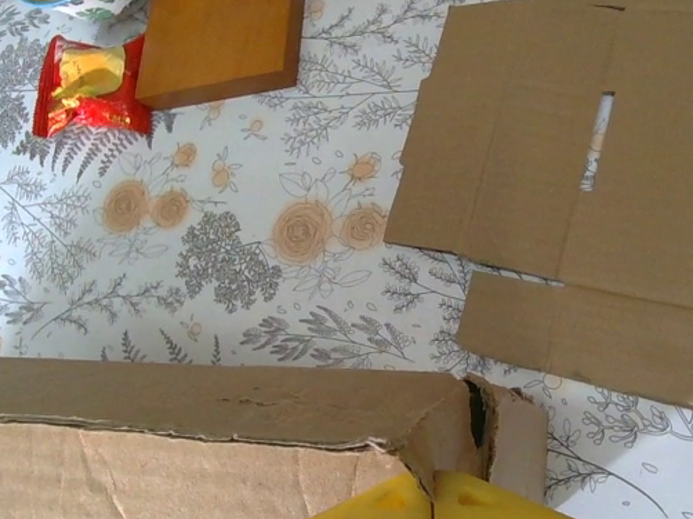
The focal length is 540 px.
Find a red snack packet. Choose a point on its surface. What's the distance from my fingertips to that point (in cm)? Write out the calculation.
Where the fingertips would meet: at (431, 501), depth ≈ 9.3 cm
Red snack packet: at (87, 82), depth ≈ 38.9 cm
Ahead = object depth - fingertip depth = 38.9 - 9.3 = 29.6 cm
Right of the fingertips ≈ -24.8 cm
Down from the fingertips ≈ -19.2 cm
Total distance = √(ahead² + right² + down²) = √(29.6² + (-24.8)² + (-19.2)²) = 43.1 cm
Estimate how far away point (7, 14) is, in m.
0.472
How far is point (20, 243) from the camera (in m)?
0.403
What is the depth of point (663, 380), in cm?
25.1
